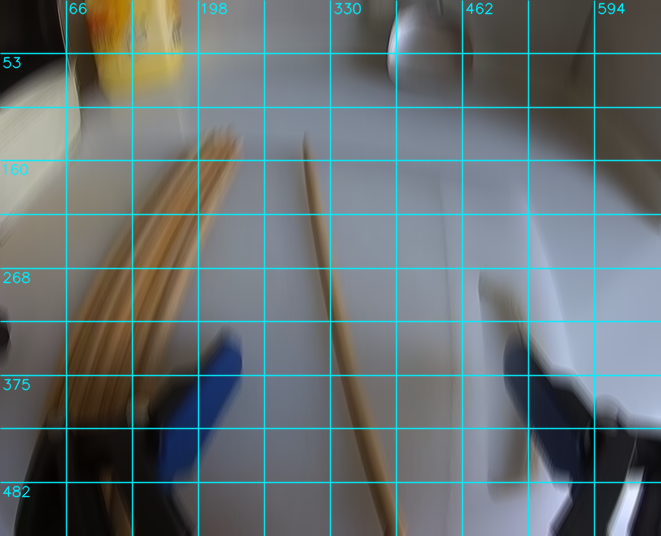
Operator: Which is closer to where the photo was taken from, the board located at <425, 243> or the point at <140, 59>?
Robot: The board located at <425, 243>
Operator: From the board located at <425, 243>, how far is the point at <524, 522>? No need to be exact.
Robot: 13 centimeters
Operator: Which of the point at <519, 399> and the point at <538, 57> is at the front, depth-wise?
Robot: The point at <519, 399>
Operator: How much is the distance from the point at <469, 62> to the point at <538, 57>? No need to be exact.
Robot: 15 centimeters
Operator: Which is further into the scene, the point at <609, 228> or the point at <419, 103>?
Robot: The point at <419, 103>
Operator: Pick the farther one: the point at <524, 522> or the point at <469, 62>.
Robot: The point at <469, 62>
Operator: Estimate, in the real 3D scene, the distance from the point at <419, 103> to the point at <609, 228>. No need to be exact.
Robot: 21 centimeters
